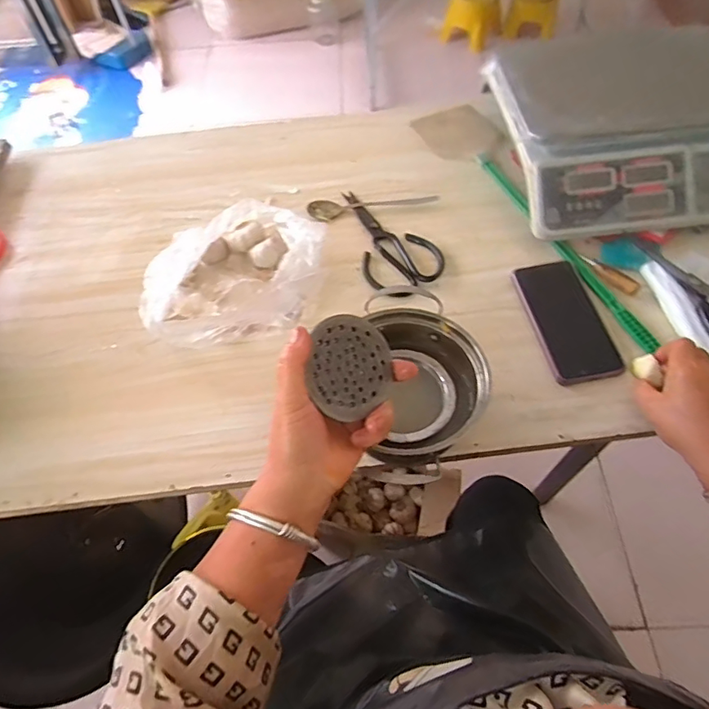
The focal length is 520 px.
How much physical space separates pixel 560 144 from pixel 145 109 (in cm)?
191.2

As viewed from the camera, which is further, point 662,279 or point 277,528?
point 662,279

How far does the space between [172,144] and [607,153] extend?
64.8cm

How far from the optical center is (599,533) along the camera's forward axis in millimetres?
1187

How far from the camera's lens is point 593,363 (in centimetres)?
57.4

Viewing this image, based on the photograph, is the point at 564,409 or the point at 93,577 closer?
the point at 564,409

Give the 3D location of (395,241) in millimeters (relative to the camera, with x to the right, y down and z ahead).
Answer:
(55, -150, 689)

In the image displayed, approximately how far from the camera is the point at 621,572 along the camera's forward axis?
3.799 ft

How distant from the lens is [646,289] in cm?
62.7

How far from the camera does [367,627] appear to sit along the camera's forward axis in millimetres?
618

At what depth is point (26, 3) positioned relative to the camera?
2.024m

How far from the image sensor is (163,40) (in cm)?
236.5

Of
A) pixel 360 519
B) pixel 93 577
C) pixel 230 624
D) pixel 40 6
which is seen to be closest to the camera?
pixel 230 624

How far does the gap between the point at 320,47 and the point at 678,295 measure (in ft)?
7.549

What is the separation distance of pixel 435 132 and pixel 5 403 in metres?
0.717

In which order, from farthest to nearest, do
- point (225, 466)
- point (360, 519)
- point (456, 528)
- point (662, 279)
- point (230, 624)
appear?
point (360, 519) → point (456, 528) → point (662, 279) → point (225, 466) → point (230, 624)

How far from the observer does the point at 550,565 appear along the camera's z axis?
638 millimetres

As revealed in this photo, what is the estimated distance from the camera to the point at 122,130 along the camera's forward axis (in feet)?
6.752

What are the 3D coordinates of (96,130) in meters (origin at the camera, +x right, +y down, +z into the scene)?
(-1.020, -0.888, 2.061)

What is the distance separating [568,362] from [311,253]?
0.319 metres

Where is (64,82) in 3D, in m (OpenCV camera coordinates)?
(-1.237, -1.164, 2.225)

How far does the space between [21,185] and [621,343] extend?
33.96 inches

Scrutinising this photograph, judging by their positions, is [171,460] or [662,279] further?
[662,279]
